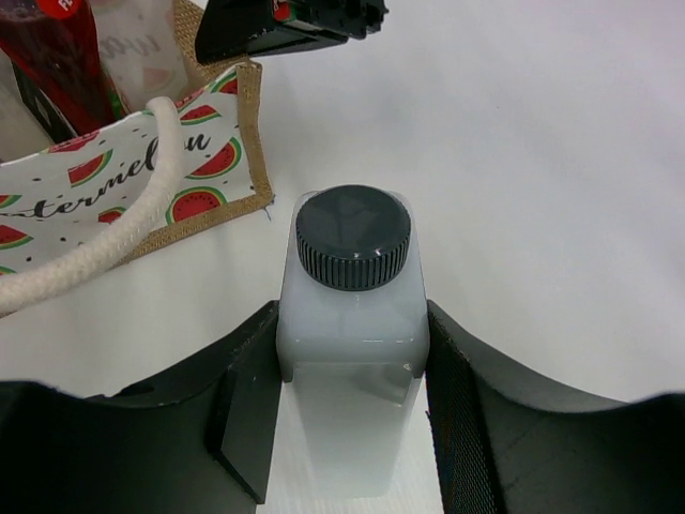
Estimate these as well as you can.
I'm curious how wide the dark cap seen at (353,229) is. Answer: 0.030 meters
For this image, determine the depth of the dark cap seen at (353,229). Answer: 0.112 meters
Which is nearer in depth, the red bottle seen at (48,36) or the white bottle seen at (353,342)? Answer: The white bottle
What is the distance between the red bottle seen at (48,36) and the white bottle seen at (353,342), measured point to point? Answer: 0.223 meters
